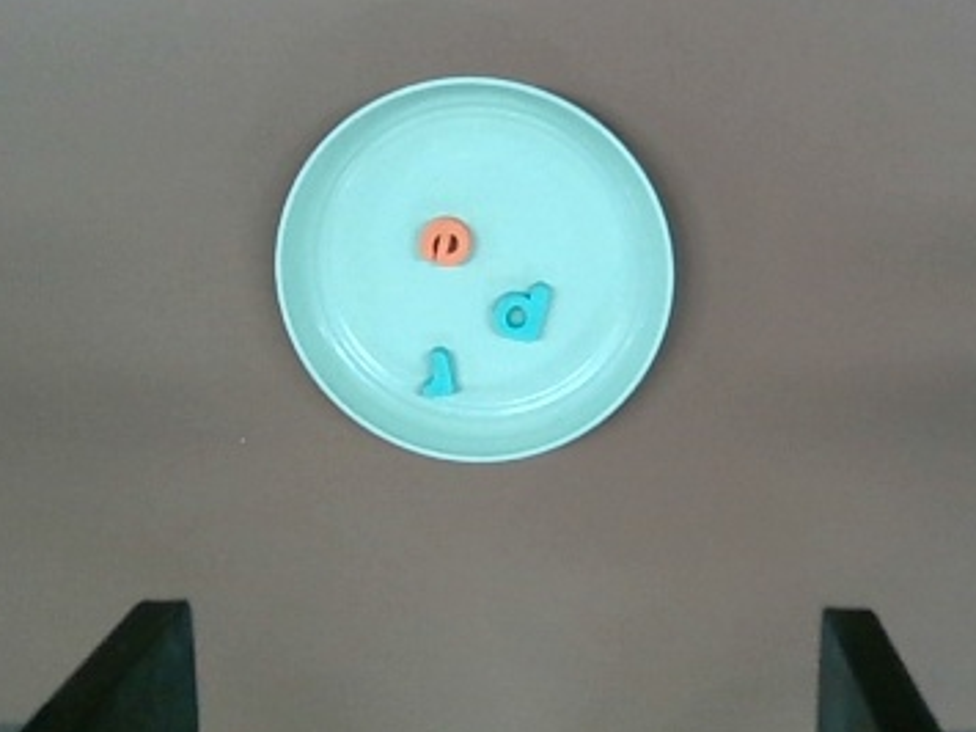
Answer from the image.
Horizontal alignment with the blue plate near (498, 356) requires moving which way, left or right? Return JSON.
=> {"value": "left"}
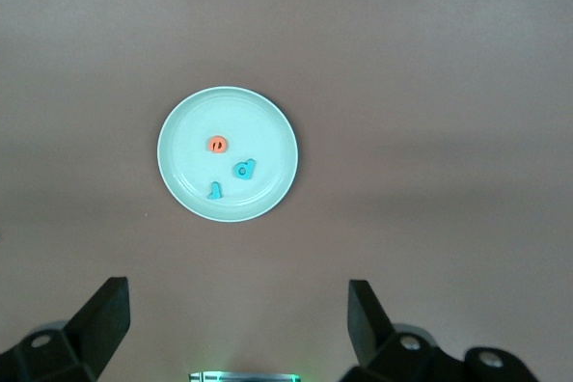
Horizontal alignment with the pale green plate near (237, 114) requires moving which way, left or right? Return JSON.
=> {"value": "left"}
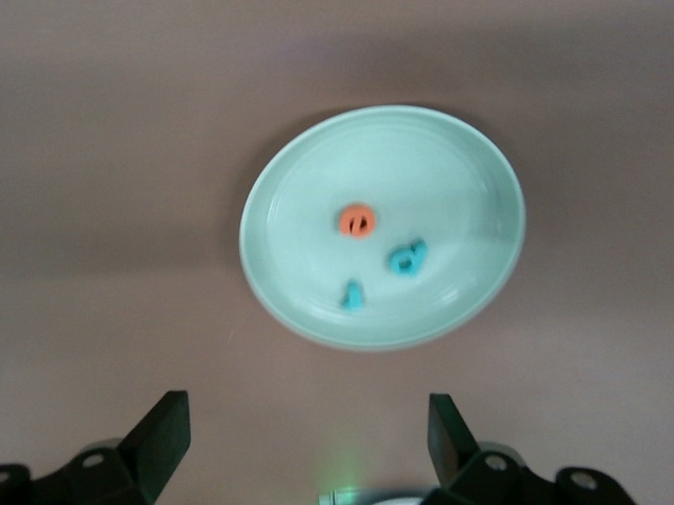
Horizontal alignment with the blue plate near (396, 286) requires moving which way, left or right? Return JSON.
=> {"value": "right"}
